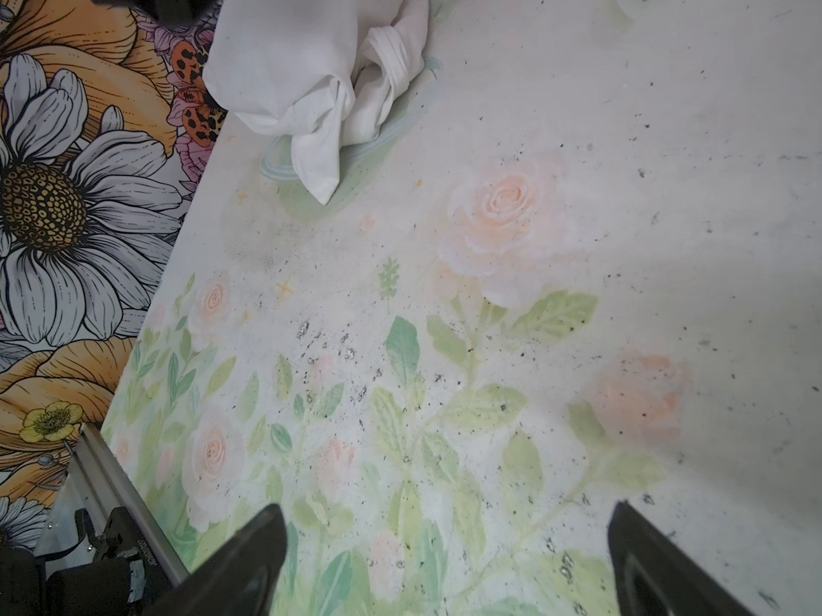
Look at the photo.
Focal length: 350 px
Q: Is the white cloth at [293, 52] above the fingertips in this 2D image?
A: yes
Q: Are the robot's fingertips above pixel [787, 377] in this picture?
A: no
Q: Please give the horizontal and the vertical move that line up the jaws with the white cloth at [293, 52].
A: 12.8 cm to the left, then 14.8 cm up
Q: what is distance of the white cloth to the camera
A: 29.6 cm
